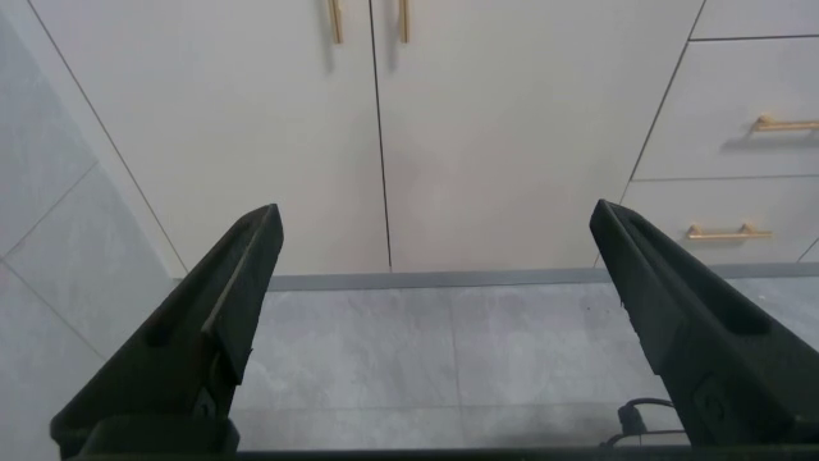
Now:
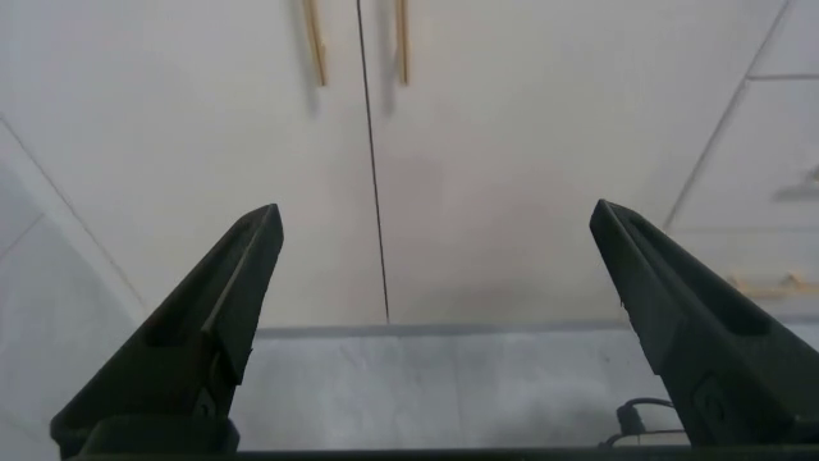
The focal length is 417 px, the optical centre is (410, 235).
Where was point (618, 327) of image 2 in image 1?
[598, 279]
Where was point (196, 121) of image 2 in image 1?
[232, 76]
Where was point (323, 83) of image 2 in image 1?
[338, 41]
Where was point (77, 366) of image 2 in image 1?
[122, 297]
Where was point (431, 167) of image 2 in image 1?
[428, 118]
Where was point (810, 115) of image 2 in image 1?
[746, 73]
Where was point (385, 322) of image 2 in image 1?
[389, 270]
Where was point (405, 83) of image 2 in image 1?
[406, 42]
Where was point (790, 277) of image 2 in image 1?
[744, 226]
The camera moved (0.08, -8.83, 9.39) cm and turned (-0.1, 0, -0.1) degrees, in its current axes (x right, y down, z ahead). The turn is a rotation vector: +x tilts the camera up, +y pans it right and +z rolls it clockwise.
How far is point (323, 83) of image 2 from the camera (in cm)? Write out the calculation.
In image 1: (338, 41)
Lens distortion: small
Without the rotation = (338, 41) rotated by (0.1, 0, 0.1) degrees = (338, 40)
Shift in y = 40 - 83 = -43 px
Pixels from centre = 40 - 235 = -195 px
Depth = (focal length × move down - pixels from centre × move ahead) / shift = (417 × (-8.83) - (-195) × 9.39) / (-43) = (-3682.11 - (-1831.05)) / (-43) = -1851.06 / (-43) = 43.0 cm
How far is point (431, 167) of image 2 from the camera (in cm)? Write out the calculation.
In image 1: (428, 118)
Lens distortion: small
Without the rotation = (428, 118) rotated by (0.1, 0, 0.1) degrees = (428, 117)
Shift in y = 117 - 167 = -50 px
Pixels from centre = 117 - 235 = -118 px
Depth = (focal length × move down - pixels from centre × move ahead) / shift = (417 × (-8.83) - (-118) × 9.39) / (-50) = (-3682.11 - (-1108.02)) / (-50) = -2574.09 / (-50) = 51.5 cm
